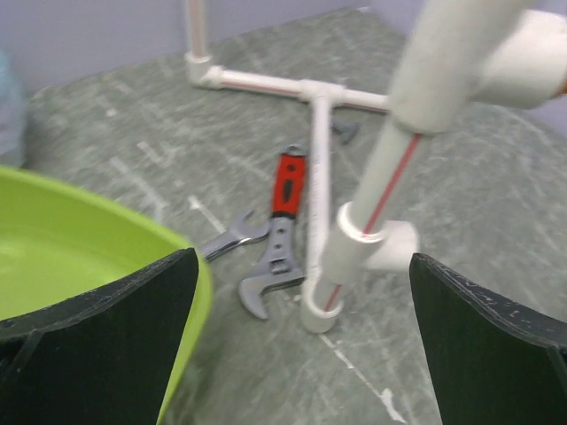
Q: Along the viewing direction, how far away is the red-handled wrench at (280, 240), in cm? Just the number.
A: 42
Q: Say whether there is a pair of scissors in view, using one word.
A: No
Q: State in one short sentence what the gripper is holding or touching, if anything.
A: The gripper isn't holding anything.
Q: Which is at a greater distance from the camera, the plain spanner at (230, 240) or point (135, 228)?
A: plain spanner at (230, 240)
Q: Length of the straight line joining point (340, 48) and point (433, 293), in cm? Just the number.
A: 70
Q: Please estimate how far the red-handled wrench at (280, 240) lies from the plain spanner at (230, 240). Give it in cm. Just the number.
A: 5
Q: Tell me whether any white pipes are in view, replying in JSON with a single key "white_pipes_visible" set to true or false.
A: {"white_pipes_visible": true}
